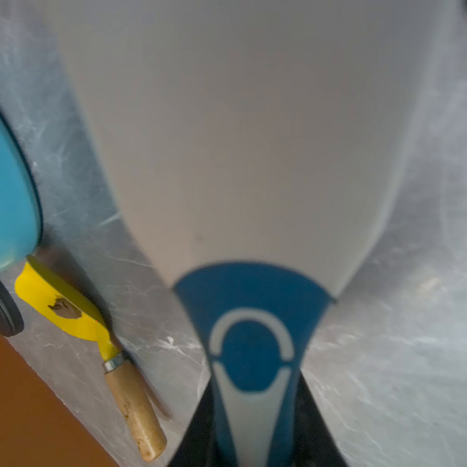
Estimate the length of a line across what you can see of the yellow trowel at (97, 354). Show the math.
True size ≈ 17.3 cm
Edges: (26, 262), (166, 443)
Size in the image = √((166 − 26)² + (443 − 262)²) = 229 px
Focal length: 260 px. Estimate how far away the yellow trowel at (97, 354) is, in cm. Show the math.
Distance from the camera = focal length × true size ÷ size in the image = 260 × 17.3 ÷ 229 = 19.6 cm
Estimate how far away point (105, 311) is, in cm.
21.7
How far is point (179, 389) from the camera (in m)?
0.213
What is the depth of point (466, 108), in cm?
7.0
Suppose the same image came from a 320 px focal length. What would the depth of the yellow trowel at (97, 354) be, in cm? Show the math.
Distance from the camera = focal length × true size ÷ size in the image = 320 × 17.3 ÷ 229 = 24.2 cm
